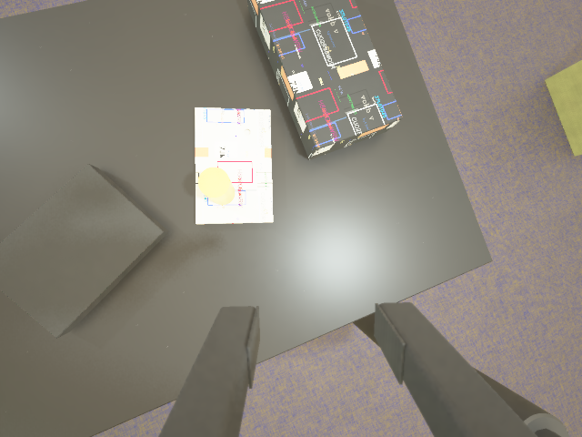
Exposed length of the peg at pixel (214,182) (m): 0.06
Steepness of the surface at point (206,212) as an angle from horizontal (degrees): 0
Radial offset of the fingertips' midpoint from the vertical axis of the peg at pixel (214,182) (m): 0.11
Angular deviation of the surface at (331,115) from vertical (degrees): 90
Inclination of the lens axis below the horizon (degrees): 82
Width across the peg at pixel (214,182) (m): 0.03
